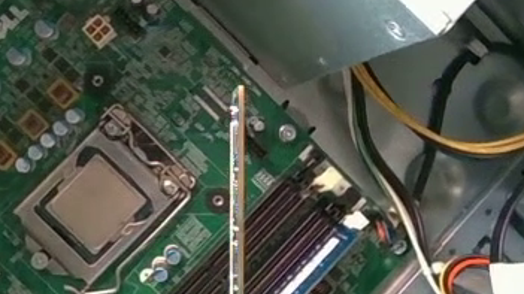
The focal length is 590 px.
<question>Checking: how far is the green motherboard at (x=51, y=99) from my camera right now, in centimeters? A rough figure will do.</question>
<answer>26 centimeters</answer>
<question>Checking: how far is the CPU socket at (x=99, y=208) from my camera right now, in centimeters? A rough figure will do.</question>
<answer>26 centimeters</answer>
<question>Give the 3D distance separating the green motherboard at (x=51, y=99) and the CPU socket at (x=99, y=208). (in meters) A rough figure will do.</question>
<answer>0.05 meters</answer>
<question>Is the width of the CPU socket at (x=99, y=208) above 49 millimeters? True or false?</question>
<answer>True</answer>
